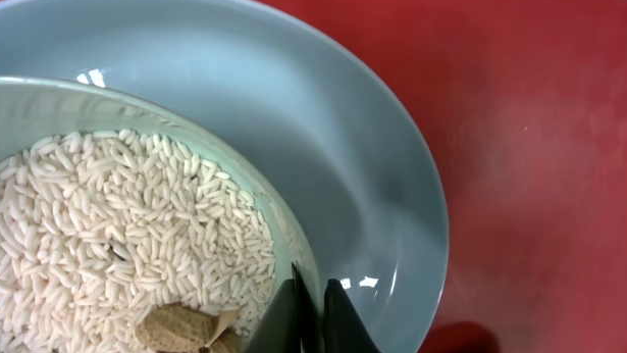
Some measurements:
What's the depth to the plate @ x=385, y=199? Measure in m. Format: JSON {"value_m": 0.127}
What's the depth to the bowl @ x=30, y=107? Measure in m. Format: JSON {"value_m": 0.083}
What's the depth to the point at x=381, y=319? Measure in m. Format: JSON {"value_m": 0.141}
What's the depth to the point at x=389, y=179? Measure in m. Format: JSON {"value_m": 0.121}
